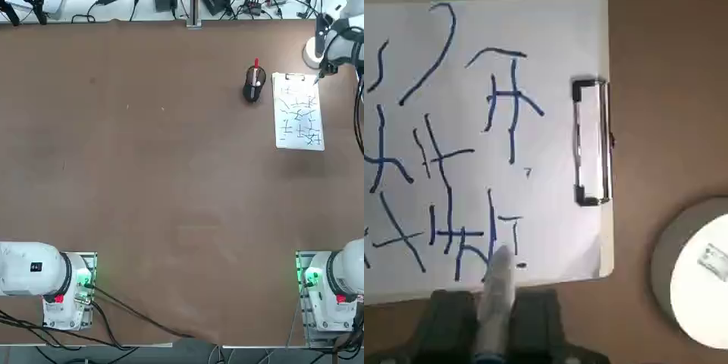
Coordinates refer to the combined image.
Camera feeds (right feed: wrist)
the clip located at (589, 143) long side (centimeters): 10
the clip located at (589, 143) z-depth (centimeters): 32
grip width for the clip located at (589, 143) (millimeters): 30
